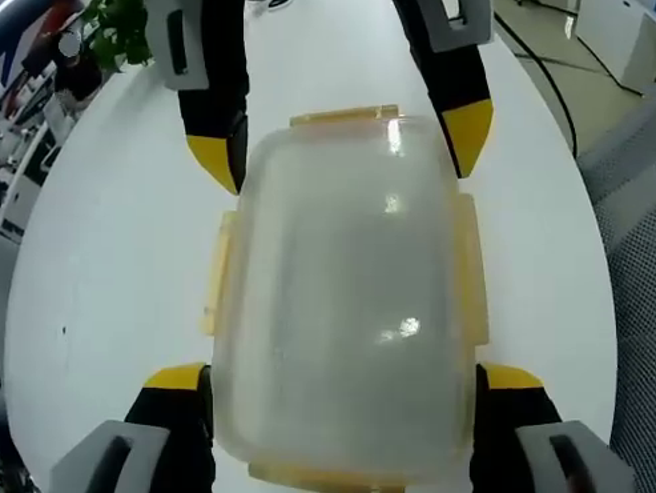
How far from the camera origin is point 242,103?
106mm

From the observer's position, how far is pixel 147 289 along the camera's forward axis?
0.232 metres

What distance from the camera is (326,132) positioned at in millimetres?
161

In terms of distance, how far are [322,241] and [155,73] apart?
696 mm

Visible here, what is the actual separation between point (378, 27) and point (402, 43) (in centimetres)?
7.0

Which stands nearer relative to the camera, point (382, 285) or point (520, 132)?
point (382, 285)

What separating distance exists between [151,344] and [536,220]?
33.2cm

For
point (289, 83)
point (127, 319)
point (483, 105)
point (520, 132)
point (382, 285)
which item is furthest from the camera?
point (289, 83)

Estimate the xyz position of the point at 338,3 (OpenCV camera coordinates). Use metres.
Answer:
(0.006, -0.461, 0.390)

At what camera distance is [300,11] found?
41.1 centimetres

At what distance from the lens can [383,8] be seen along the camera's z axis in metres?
0.341

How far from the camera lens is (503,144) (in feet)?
0.627

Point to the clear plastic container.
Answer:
[342,297]

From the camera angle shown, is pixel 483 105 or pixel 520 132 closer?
pixel 483 105

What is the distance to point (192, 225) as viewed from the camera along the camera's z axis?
0.243m

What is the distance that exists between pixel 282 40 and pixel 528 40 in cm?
216.7

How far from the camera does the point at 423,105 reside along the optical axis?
0.748 ft

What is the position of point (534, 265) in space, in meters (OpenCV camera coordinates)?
(0.137, 0.014, 0.151)
